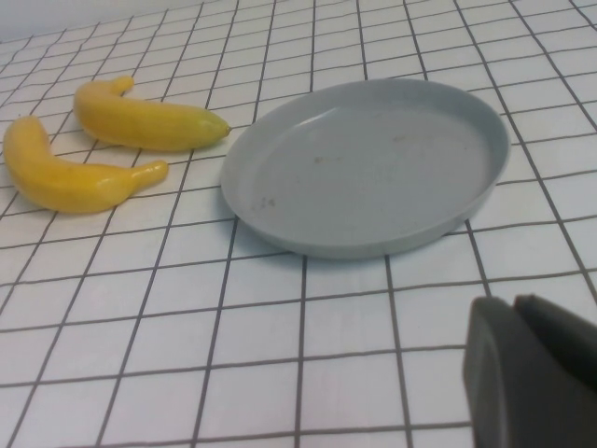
Estimate the camera's range to pixel column 67, row 338.
Answer: 33.0 cm
Estimate the camera's range to the grey plate at column 372, row 169.
Answer: 38.7 cm
Estimate the camera's range to pixel column 567, row 189.
Answer: 33.9 cm
Estimate the camera's range to pixel column 317, row 190.
Answer: 38.2 cm
Estimate the camera's range to pixel column 165, row 62.
Answer: 60.9 cm
Estimate the camera's range to pixel column 461, row 399.
Answer: 25.2 cm
Let me check the distance from pixel column 329, row 64 to the grey plate at column 372, row 169.
Answer: 18.0 cm
